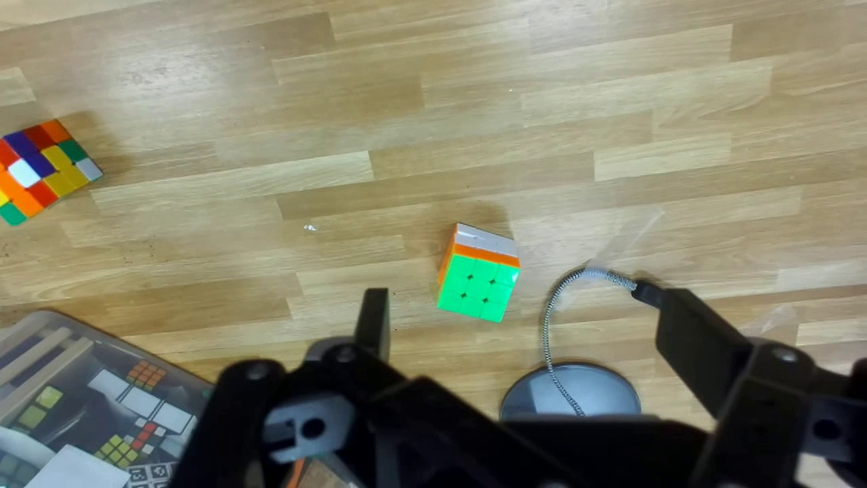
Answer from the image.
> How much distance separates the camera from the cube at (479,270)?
39.2 centimeters
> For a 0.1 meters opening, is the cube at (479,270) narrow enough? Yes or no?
Yes
